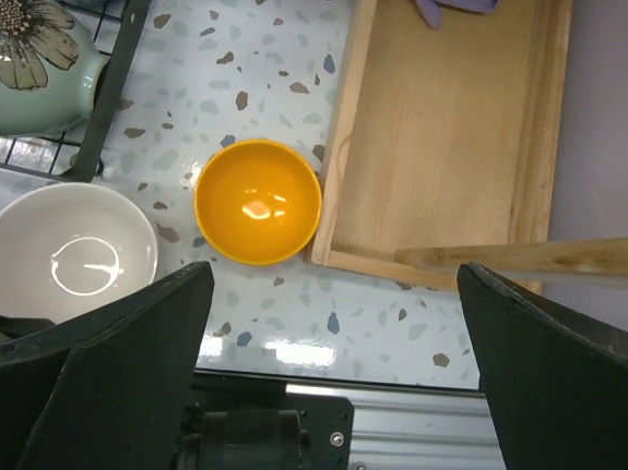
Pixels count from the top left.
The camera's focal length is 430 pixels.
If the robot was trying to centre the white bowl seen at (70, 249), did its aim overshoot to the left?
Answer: No
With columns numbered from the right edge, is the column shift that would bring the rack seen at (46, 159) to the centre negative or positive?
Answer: Negative
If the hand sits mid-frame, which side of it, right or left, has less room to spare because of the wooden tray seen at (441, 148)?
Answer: Right
